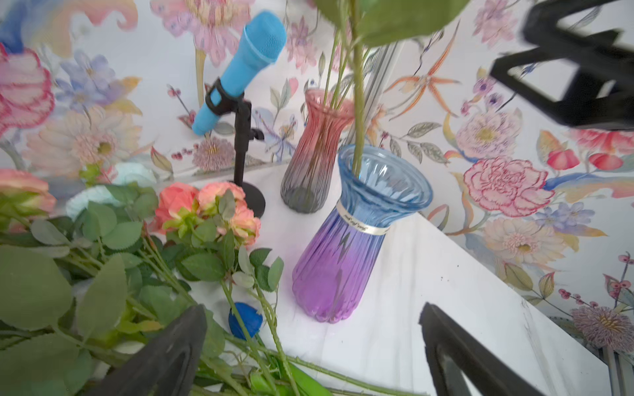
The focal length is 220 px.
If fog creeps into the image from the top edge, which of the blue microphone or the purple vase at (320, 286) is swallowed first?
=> the blue microphone
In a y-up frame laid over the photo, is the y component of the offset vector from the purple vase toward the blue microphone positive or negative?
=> positive
